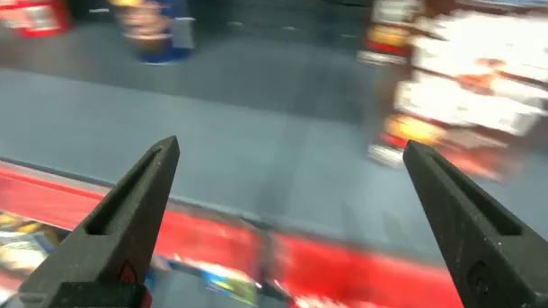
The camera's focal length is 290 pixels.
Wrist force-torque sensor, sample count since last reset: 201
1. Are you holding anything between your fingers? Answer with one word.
No
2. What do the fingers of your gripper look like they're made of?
Dark plastic, by the look of it.
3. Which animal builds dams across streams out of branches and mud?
Beavers build dams across streams from branches and mud.
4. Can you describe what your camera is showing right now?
Two dark gripper fingers reach in over a blurry grey shelf with red strips along its front edge and some colourful packaged items towards the back.
5. distance from camera to the standing can at 152,27 (cm)? Round it. Number only.
31
6. what depth is the spot at pixel 467,251 at
Report lengths in cm. Round it. Number only.
8
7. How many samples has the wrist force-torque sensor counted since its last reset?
201 samples
